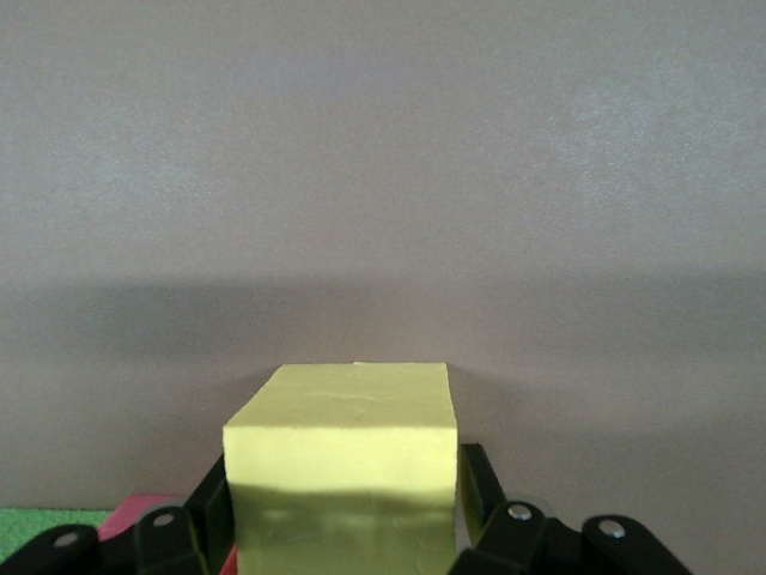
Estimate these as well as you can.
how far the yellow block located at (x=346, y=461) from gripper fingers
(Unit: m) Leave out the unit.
0.046

